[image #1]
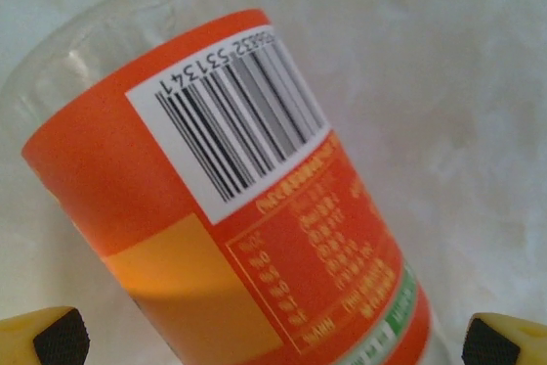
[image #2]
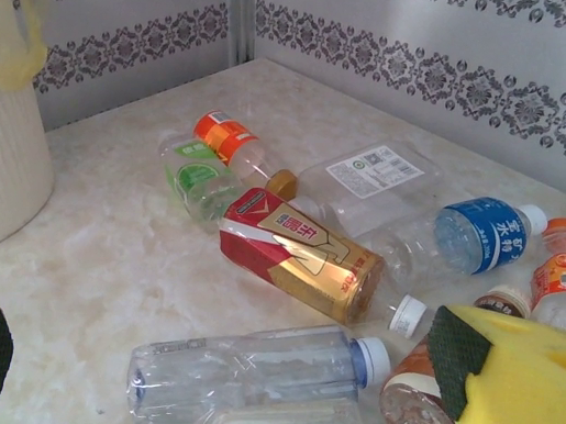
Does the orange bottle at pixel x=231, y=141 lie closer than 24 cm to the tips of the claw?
No.
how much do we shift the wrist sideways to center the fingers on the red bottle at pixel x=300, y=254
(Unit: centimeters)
The left/right displacement of the red bottle at pixel x=300, y=254 relative to the tool tip is 6.8 cm right.
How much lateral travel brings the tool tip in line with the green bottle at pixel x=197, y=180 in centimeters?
Seen from the wrist camera, the green bottle at pixel x=197, y=180 is offset from the fingertips by 2.2 cm left.
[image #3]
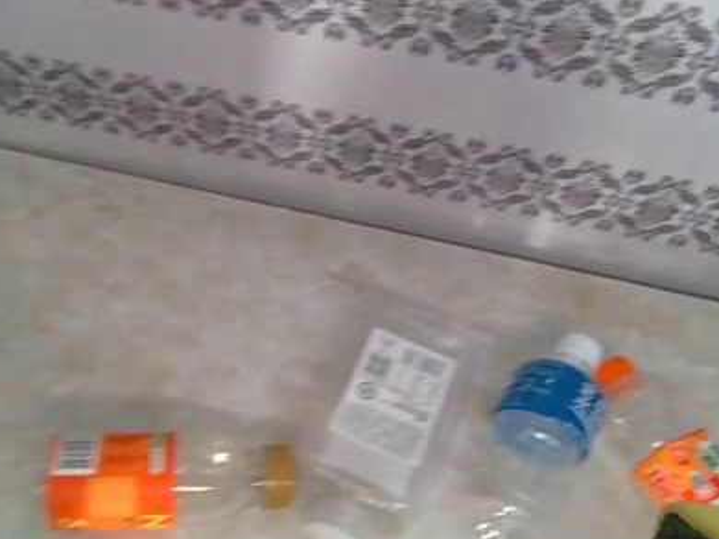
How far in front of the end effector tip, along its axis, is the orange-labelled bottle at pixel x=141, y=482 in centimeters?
For the fingertips to be even with the orange-labelled bottle at pixel x=141, y=482, the arm must advance 26.0 cm.
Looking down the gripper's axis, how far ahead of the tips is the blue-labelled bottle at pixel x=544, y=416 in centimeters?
Ignoring sideways offset, the blue-labelled bottle at pixel x=544, y=416 is ahead of the fingertips along the approach axis by 30.8 cm.
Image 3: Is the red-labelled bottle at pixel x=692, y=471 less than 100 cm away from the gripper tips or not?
Yes.
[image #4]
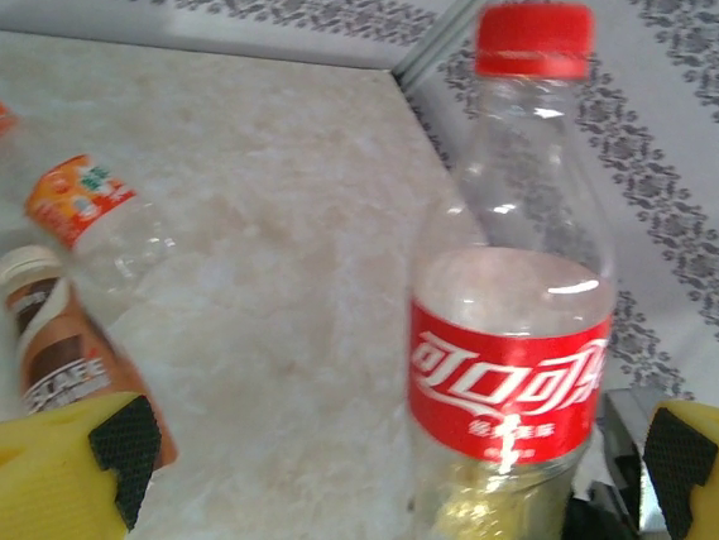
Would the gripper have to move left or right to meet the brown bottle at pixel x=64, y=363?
Horizontally, the brown bottle at pixel x=64, y=363 is offset from the gripper to the left.
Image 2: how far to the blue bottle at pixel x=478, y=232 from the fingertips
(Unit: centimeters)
The straight-line distance between the gripper tips and the blue bottle at pixel x=478, y=232 is 36.0 cm.
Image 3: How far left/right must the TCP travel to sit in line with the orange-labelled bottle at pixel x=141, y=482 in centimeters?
Compared with the fingertips, the orange-labelled bottle at pixel x=141, y=482 sits off to the side by 8.7 cm left.
